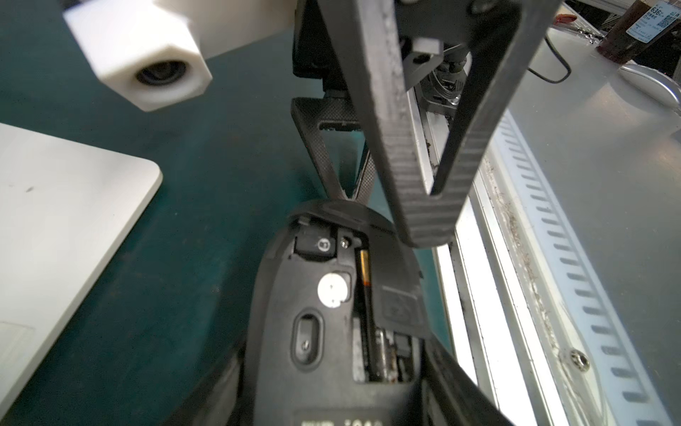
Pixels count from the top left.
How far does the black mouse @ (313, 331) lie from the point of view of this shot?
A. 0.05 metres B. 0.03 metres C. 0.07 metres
C.
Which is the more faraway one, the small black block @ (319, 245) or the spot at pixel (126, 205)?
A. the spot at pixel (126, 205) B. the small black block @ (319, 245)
A.
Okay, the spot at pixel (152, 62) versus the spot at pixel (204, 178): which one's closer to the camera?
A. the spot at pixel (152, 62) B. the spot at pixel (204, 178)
A.
